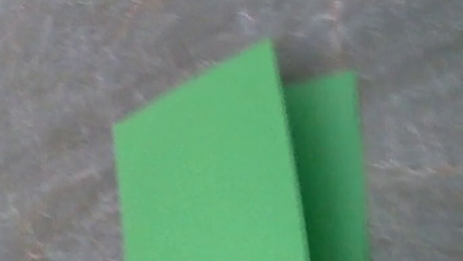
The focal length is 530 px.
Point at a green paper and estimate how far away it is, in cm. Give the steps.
Pixel: (324, 104)
Endpoints: (307, 231), (366, 223)
Size in pixels = √((366 − 307)² + (231 − 223)²) = 60 px
True size ≈ 1.8 cm
Distance = focal length × true size ÷ size in pixels = 530 × 1.8 ÷ 60 = 15.9 cm
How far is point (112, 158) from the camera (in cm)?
22.6
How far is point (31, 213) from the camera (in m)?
0.270
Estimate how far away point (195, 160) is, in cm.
18.5
